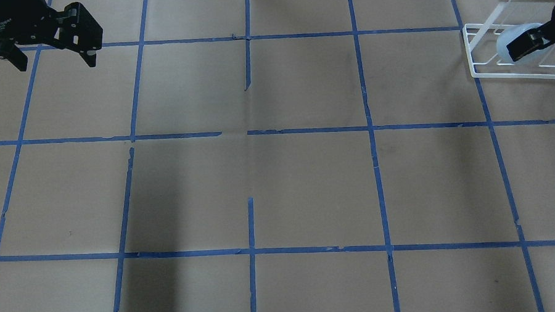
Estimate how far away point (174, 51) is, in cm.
98.2
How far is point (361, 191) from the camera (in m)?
0.82
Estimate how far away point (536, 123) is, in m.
0.86
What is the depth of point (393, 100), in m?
0.90
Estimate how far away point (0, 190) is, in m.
0.86
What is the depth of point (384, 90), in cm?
90.7
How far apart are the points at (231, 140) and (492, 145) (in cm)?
51.2
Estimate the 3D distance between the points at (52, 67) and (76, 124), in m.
0.17
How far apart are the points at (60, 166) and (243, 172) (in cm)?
37.3
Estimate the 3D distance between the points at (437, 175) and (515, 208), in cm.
14.5
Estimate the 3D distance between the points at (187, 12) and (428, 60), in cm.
55.7
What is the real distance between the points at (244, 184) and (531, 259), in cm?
52.4
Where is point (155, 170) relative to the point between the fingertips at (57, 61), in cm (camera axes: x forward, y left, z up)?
29.8, -7.0, -16.4
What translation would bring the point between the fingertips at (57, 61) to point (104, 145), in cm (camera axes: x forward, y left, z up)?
33.2, 4.3, -11.4
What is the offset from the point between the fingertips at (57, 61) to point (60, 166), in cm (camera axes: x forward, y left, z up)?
31.1, 12.7, -15.8
